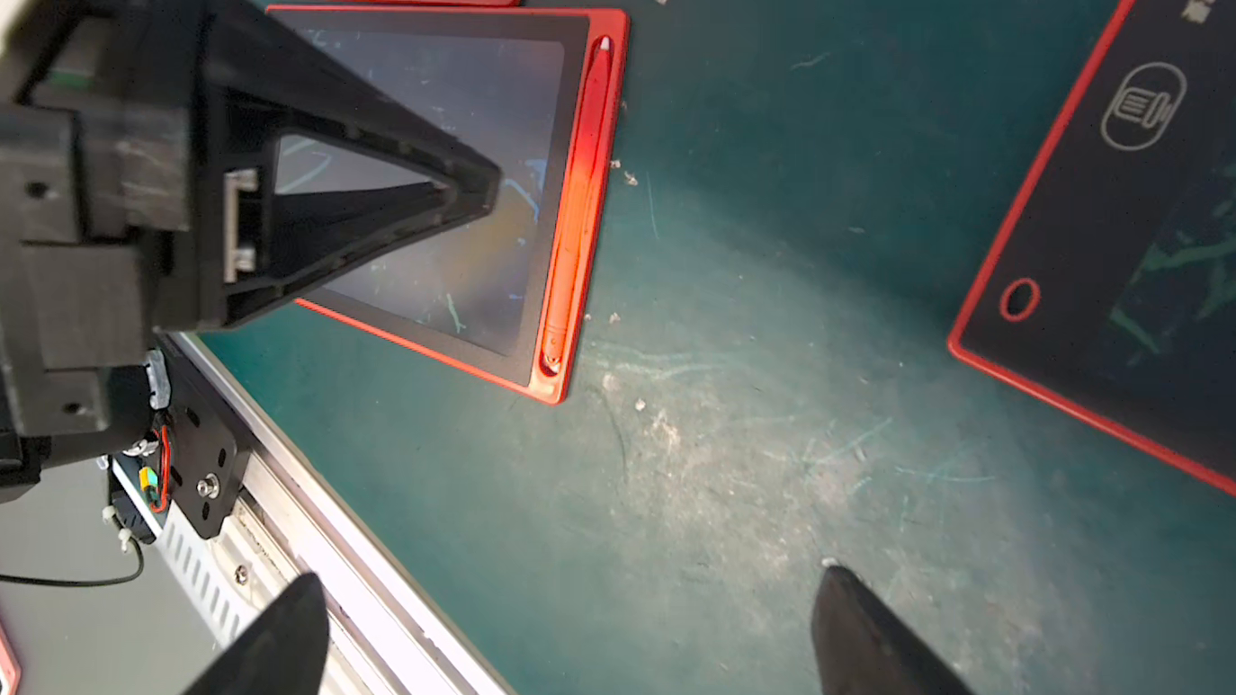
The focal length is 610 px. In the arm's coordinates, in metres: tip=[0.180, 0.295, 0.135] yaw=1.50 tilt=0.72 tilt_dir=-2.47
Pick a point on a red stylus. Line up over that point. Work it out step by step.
Red stylus: pixel (589, 155)
Going straight down, the gripper lands at: (754, 448)
Gap right in the picture ≈ -0.060 m
Gap up in the picture ≈ 0.099 m
Picture right, in the arm's axes = (cos(yaw), sin(yaw)) = (cos(1.50), sin(1.50)) = (0.071, 0.997)
Picture up, in the arm's axes = (-sin(yaw), cos(yaw)) = (-0.997, 0.071)
Move = gap right × picture right + gap up × picture up = -0.060 × (0.071, 0.997) + 0.099 × (-0.997, 0.071) = (-0.103, -0.053) m
New position = tip + move = (0.180, 0.295) + (-0.103, -0.053) = (0.077, 0.242) m
Length of the move = √((-0.103)² + (-0.053)²) = 0.116 m
Lined up before the move (within 0.02 m)? 0.116 ≥ 0.02, so no
